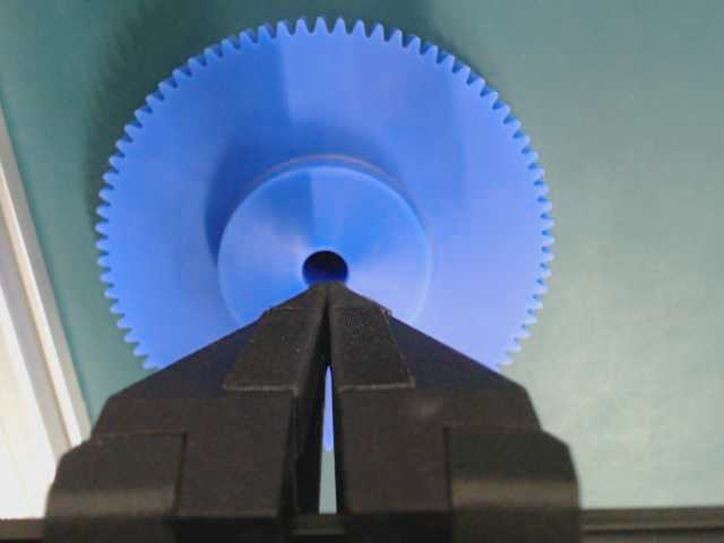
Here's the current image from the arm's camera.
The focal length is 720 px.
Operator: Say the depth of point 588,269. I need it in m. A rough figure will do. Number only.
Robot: 0.23
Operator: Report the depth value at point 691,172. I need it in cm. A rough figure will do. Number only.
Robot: 21
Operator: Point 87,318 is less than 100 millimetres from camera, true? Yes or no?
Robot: no
